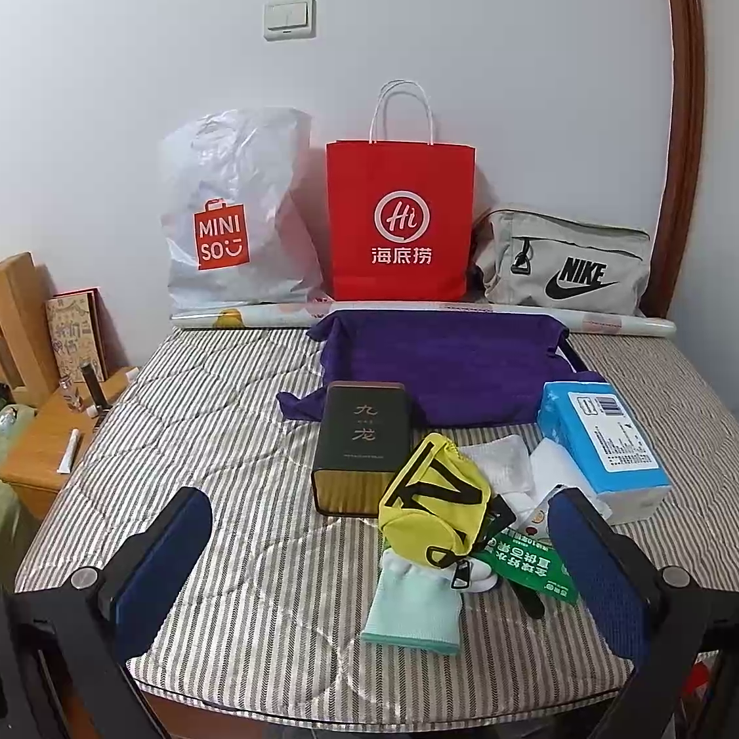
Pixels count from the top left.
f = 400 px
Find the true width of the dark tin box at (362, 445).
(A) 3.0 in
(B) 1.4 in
(A)
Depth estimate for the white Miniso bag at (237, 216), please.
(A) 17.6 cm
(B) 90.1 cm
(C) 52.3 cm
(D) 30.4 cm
(C)
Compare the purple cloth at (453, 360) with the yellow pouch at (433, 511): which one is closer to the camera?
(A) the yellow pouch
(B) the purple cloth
(A)
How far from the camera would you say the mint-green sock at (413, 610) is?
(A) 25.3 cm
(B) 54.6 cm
(A)
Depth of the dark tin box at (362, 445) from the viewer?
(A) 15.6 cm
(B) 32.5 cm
(B)
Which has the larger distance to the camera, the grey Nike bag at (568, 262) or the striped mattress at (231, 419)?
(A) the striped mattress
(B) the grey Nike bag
(B)
